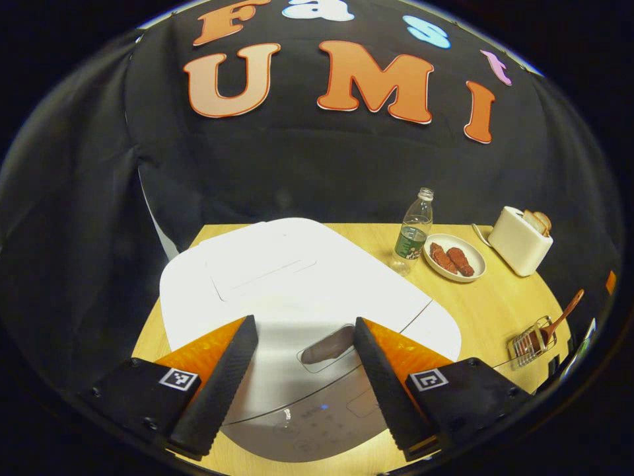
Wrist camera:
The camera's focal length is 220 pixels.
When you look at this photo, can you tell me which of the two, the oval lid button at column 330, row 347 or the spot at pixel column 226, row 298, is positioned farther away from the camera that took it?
The spot at pixel column 226, row 298, it's more distant.

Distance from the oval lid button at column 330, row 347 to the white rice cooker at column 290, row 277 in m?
They're about 0.091 meters apart.

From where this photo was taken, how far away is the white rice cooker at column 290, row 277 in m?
0.209 meters, roughly.

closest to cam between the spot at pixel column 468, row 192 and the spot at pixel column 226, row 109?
The spot at pixel column 226, row 109 is closer to the camera.

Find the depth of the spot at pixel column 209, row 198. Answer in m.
Close to 0.693 meters.

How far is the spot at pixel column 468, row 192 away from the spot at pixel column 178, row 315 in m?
Estimated: 0.929 meters.

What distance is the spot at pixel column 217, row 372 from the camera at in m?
About 0.075 meters from the camera.

